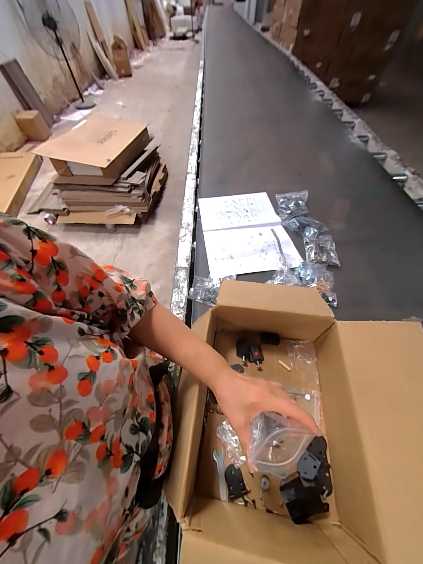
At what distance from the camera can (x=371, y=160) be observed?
1088 mm

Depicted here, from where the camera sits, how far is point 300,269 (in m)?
0.610

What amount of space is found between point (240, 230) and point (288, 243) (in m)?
0.172

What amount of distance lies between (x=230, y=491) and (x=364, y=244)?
2.661ft

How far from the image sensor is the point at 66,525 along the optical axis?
0.148 metres

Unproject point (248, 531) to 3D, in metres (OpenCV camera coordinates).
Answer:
(0.049, 0.333, 0.272)

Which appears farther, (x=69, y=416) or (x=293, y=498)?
(x=293, y=498)

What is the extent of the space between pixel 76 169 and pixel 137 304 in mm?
2527

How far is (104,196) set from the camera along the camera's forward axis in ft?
6.918

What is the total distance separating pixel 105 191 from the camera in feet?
6.837

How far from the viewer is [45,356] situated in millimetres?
161

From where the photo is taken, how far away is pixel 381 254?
706mm

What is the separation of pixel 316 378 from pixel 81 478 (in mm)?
432

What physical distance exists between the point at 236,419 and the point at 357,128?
1961mm

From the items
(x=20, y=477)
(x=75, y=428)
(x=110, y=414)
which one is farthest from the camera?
(x=110, y=414)

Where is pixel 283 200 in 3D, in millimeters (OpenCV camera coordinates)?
(293, -331, 822)

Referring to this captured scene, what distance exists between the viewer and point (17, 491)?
133 millimetres

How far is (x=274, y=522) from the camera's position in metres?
0.304

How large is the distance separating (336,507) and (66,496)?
0.415m

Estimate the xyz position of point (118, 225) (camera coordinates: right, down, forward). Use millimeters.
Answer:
(-983, -599, 2141)

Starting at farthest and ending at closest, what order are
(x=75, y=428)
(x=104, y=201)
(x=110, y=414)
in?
1. (x=104, y=201)
2. (x=110, y=414)
3. (x=75, y=428)

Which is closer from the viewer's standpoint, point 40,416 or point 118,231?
point 40,416

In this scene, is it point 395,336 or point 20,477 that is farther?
point 395,336
